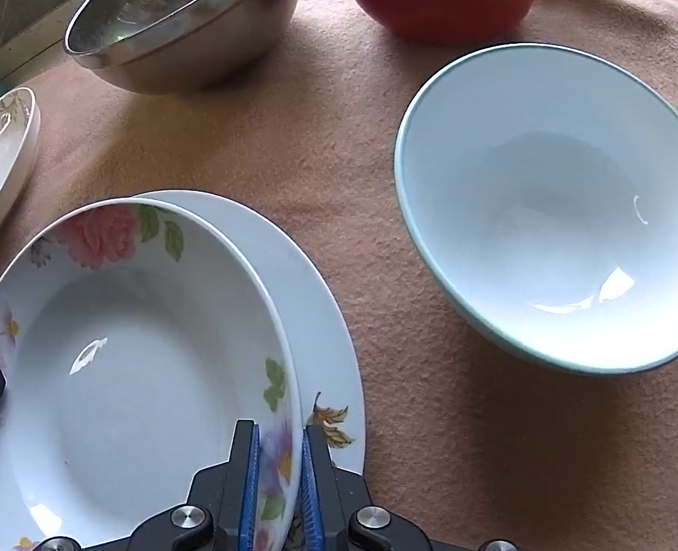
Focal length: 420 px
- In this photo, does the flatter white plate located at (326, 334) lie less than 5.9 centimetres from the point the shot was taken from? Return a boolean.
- False
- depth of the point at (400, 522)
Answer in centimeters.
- 7.4 centimetres.
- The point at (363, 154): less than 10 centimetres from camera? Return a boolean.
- False
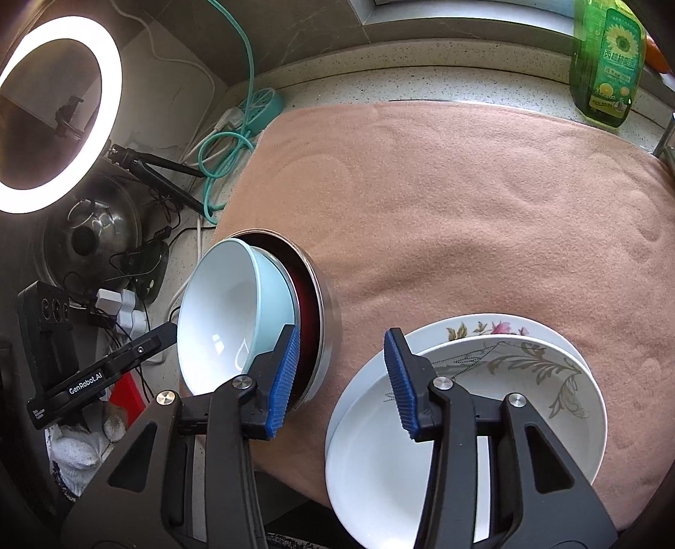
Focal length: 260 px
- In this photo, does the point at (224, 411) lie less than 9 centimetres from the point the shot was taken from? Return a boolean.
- True
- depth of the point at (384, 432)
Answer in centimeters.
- 14.8 centimetres.
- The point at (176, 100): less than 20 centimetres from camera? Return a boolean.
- False
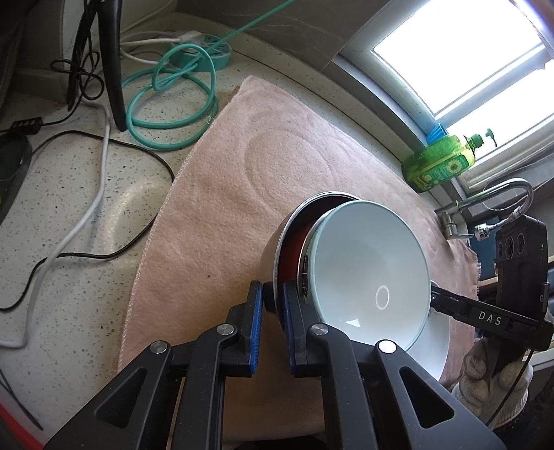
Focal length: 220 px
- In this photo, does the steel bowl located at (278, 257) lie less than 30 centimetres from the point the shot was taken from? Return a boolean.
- True
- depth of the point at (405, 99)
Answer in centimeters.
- 45.4 centimetres.
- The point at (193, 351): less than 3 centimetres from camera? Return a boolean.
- False
